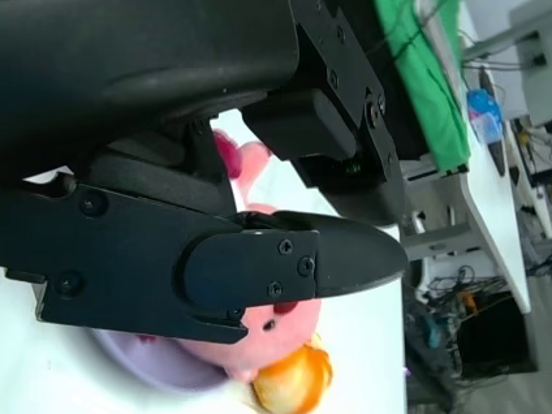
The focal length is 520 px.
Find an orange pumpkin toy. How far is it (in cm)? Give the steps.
Position in the image: (292, 380)
Opposite edges: (260, 406), (331, 365)
Size in pixels = sqrt((331 - 260)^2 + (406 - 365)^2) = 82 px
True size: about 7.5 cm
Depth = focal length * true size / size in pixels = 520 * 7.5 / 82 = 47.6 cm
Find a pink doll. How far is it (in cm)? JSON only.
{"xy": [268, 323], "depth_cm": 35.6}
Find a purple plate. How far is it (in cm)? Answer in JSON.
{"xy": [138, 359], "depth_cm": 33.0}
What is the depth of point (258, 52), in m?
0.080
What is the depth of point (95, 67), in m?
0.061
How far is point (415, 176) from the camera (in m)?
1.177
